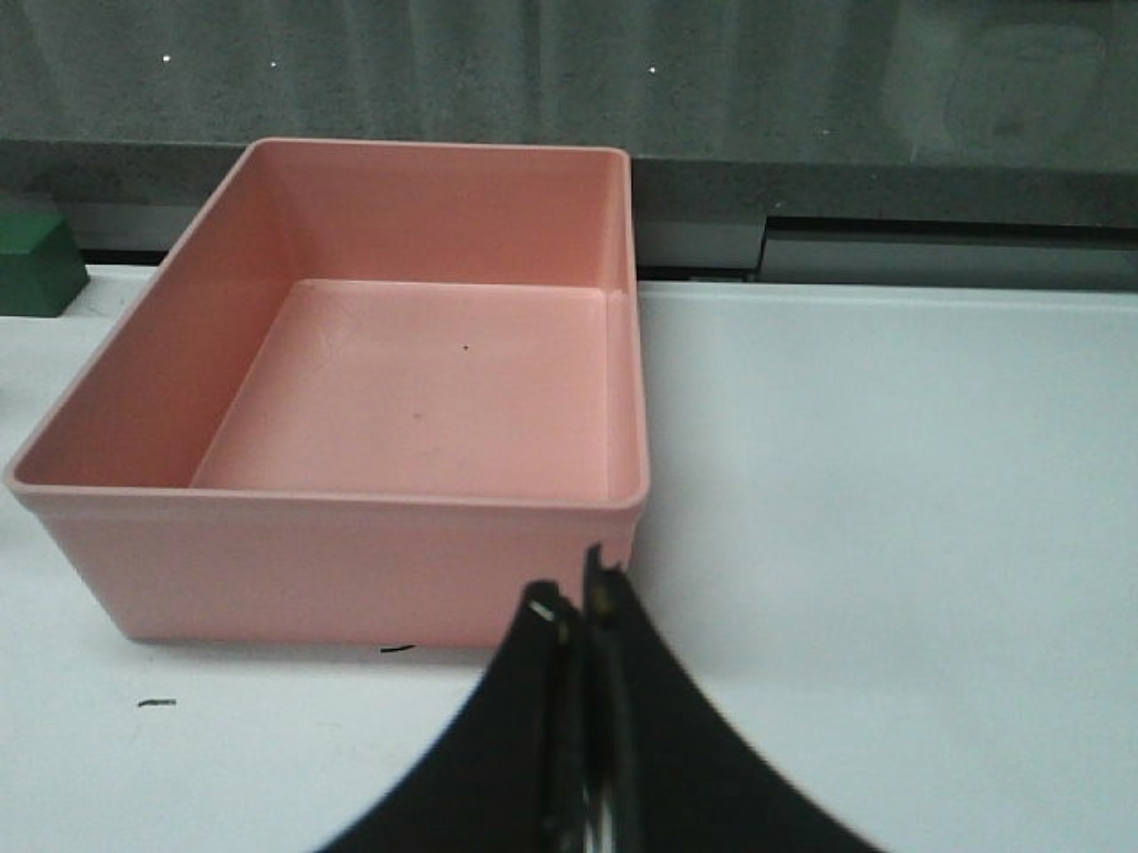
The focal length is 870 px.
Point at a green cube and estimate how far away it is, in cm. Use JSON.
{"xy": [41, 265], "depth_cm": 56.2}
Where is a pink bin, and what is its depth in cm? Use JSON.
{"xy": [358, 422], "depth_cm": 49.7}
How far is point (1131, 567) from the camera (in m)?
0.428
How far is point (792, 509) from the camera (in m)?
0.455
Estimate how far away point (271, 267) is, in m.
0.565
